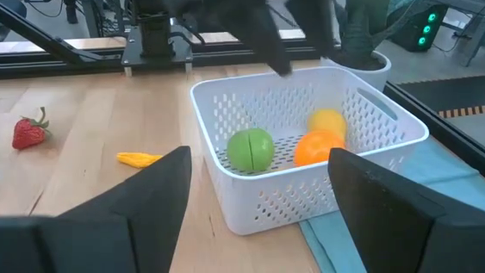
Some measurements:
Given the gripper's current pointing direction, how far ahead of the fingertips is the small red strawberry at column 32, row 133? (in m)
0.204

How far laterally do the gripper fingers have to travel to be aligned with the small red strawberry at column 32, row 133? (in m) Use signs: + is right.
-0.254

